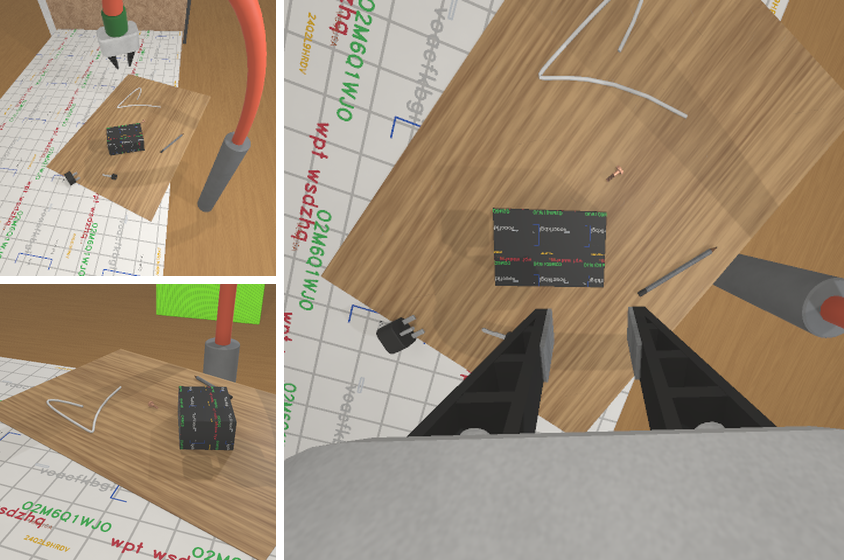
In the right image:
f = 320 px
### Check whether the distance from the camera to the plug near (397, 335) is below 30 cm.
no

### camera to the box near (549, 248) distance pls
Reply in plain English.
The depth is 37.5 cm.

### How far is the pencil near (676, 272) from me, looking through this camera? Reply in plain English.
I'd say 42.7 cm.

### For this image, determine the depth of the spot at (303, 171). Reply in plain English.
Its depth is about 42.1 cm.

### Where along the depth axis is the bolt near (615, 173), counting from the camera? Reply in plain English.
Approximately 40.2 cm.

